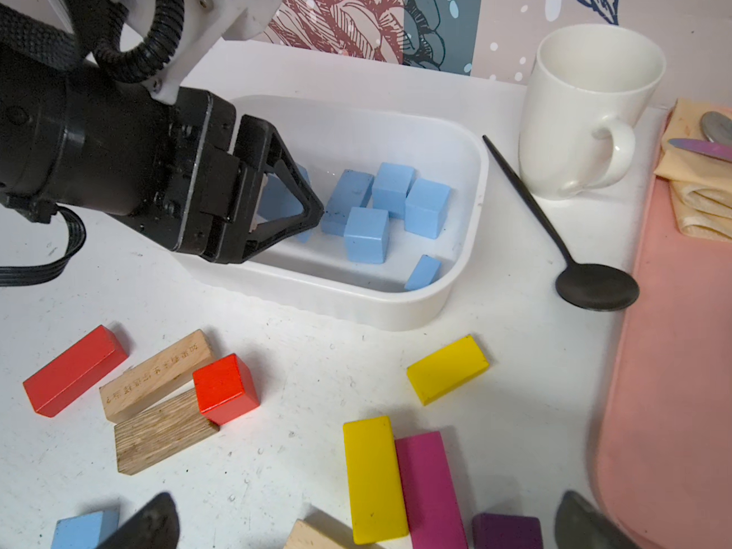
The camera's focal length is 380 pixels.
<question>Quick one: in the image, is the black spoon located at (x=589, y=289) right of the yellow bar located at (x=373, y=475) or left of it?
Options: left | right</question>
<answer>right</answer>
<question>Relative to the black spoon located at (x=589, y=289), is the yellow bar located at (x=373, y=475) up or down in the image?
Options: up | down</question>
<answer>down</answer>
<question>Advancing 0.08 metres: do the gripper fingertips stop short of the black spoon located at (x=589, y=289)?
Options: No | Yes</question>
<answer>Yes</answer>
